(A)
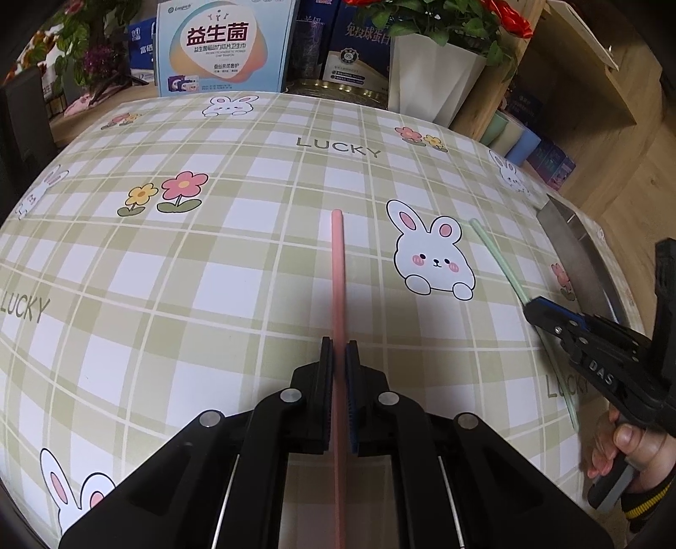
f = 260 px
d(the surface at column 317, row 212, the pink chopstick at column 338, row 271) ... 0.053 metres
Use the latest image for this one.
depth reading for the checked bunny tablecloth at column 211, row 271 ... 0.141 metres
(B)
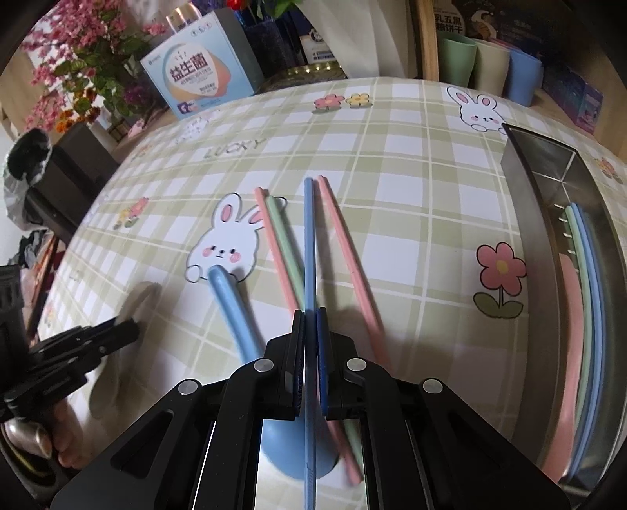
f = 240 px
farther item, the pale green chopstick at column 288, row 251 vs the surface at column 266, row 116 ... The surface at column 266, row 116
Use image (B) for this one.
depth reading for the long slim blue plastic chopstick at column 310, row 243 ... 0.153 metres
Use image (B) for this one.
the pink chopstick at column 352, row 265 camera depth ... 0.150 metres
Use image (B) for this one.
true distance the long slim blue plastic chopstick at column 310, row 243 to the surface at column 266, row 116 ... 0.245 metres
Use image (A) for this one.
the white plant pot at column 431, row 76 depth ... 0.294 metres
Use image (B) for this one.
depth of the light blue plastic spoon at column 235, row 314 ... 0.146 metres
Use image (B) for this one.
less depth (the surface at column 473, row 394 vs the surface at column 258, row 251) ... The surface at column 473, row 394
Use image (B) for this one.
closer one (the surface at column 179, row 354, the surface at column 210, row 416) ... The surface at column 210, row 416
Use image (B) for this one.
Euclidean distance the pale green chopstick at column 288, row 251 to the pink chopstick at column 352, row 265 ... 0.045 metres
